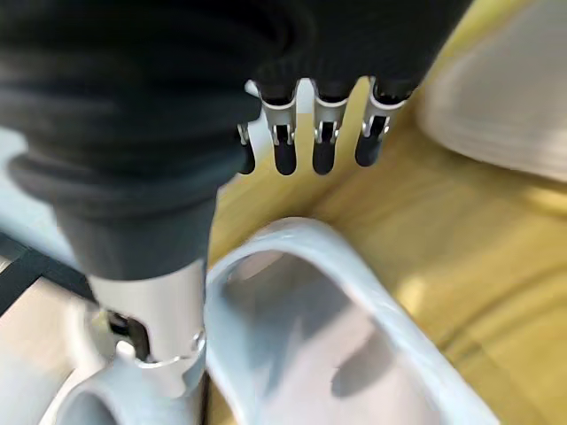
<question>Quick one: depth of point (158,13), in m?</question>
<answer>0.038 m</answer>
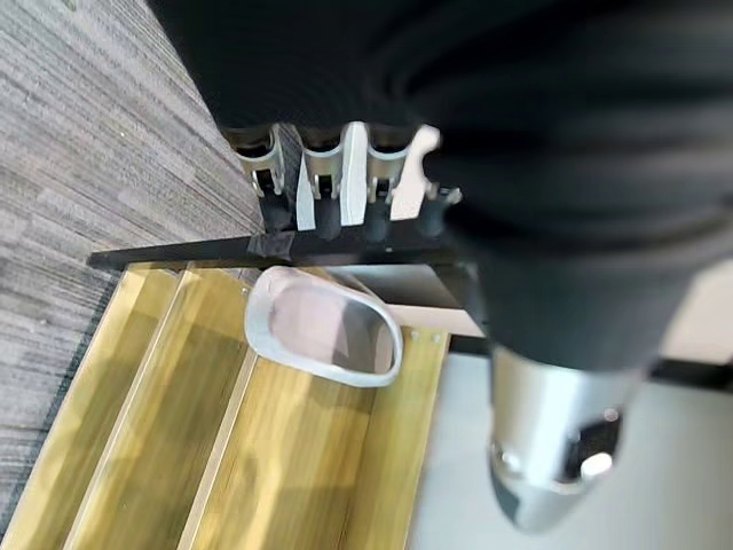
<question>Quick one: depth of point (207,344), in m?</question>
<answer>0.438 m</answer>
